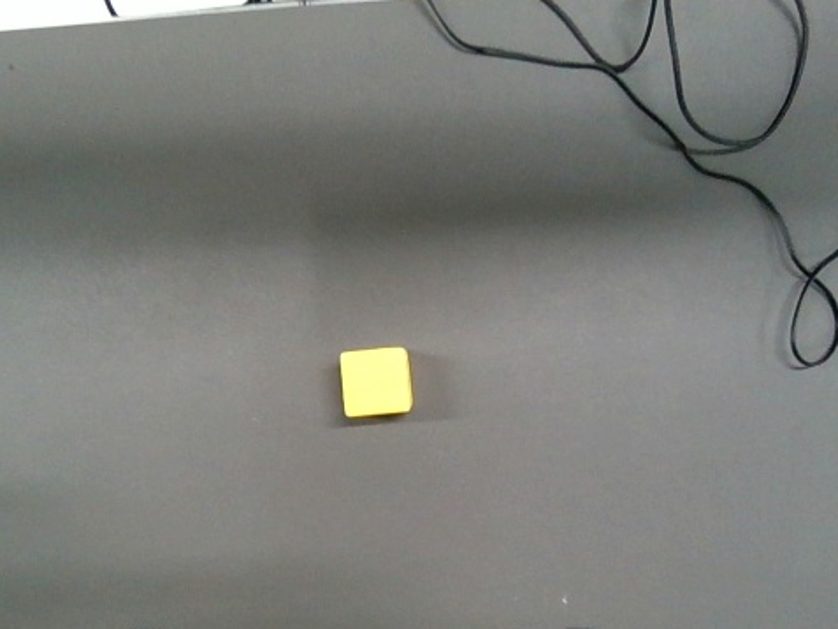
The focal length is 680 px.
Edge to edge, the block seen at 375,375 spans 51 mm.
